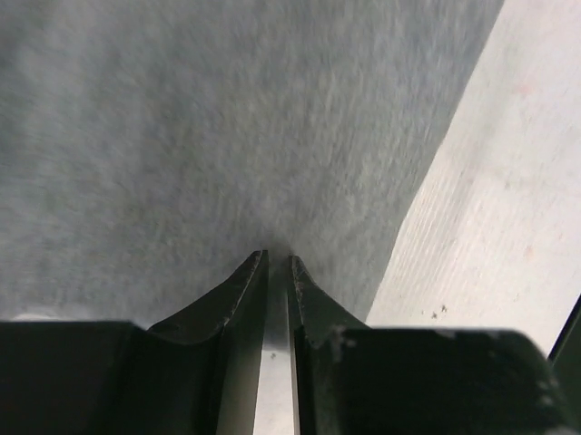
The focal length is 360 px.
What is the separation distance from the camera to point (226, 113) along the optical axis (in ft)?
0.47

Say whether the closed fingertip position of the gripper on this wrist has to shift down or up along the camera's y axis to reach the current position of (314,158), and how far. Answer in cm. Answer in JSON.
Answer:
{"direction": "up", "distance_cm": 4.5}

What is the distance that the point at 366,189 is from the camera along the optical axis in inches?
6.55

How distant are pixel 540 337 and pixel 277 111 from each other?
9.92 inches

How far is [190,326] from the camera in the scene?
2.93 inches

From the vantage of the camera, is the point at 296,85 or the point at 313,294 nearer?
the point at 313,294

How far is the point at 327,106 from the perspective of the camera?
0.492 feet

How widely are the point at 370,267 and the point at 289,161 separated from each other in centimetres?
6.9

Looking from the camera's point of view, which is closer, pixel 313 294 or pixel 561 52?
pixel 313 294

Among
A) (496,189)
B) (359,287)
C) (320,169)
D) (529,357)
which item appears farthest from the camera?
(496,189)

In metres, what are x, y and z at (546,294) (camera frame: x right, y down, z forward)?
(0.178, 0.050, 0.244)

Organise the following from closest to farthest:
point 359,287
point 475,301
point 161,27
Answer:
point 161,27 → point 359,287 → point 475,301

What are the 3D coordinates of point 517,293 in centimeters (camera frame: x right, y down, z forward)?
(15.3, 4.8, 23.6)

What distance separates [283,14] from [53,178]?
10.8cm

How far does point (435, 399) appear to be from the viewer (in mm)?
29

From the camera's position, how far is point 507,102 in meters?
0.19

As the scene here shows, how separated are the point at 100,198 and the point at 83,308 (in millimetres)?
49

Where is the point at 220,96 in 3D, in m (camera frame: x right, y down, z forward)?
(-0.027, -0.050, 0.141)

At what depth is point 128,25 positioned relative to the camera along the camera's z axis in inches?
4.95

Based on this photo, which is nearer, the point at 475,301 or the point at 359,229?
the point at 359,229

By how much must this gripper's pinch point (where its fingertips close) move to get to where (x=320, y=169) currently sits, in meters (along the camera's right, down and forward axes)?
(0.019, -0.040, 0.009)

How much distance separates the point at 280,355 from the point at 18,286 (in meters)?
0.13

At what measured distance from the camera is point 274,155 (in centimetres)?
15.3

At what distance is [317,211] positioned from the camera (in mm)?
163

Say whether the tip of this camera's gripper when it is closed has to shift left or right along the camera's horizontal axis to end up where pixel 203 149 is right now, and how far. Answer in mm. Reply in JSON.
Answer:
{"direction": "left", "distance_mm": 30}

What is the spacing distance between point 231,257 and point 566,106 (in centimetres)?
20.8

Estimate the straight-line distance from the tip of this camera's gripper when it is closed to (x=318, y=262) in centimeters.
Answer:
2.8
